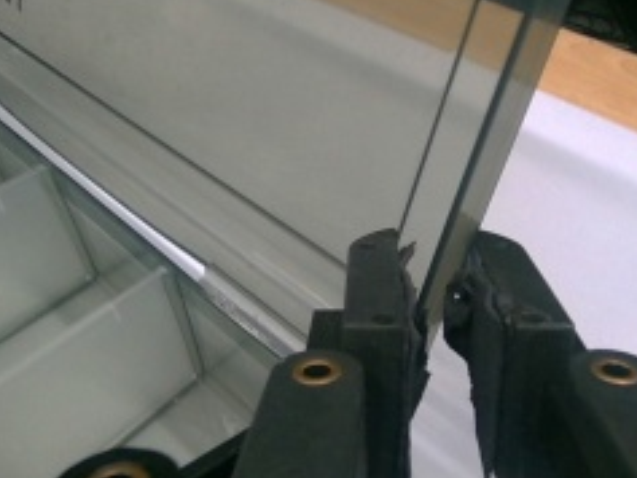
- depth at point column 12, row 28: 19 centimeters.
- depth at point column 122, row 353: 10 centimeters.
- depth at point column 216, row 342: 12 centimeters.
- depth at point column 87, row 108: 17 centimeters.
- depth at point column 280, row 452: 6 centimeters.
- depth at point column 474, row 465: 13 centimeters.
